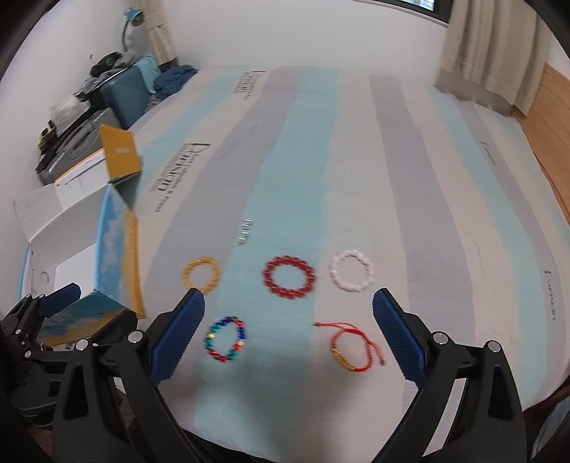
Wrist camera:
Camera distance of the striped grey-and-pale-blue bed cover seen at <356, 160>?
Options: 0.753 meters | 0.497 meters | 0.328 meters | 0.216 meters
0.497 meters
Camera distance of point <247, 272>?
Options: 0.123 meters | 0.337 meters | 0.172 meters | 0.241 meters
0.337 meters
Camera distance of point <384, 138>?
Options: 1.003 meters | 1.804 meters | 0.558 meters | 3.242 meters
0.558 meters
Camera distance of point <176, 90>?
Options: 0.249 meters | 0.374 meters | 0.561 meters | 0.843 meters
0.843 meters
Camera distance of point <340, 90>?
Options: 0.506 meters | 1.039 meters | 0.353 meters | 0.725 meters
0.725 meters
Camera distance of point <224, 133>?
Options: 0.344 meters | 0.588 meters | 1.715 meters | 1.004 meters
0.588 meters
